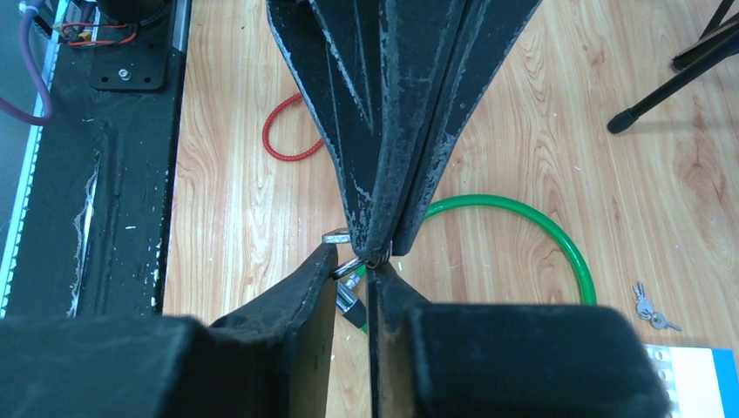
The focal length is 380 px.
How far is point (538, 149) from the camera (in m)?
0.396
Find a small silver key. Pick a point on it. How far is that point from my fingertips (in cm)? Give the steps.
Where the fingertips would meet: pixel (350, 252), depth ≈ 14.9 cm
Small silver key: pixel (645, 309), depth ≈ 35.7 cm
Forward = object depth − fingertip depth = 35.7 − 14.9 = 20.8 cm
Right of the fingertips ≈ 27.6 cm
Down from the fingertips ≈ 8.1 cm
Distance = √(forward² + right² + down²) = √(20.8² + 27.6² + 8.1²) = 35.5 cm
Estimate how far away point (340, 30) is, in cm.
8.8
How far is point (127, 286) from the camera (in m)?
0.326
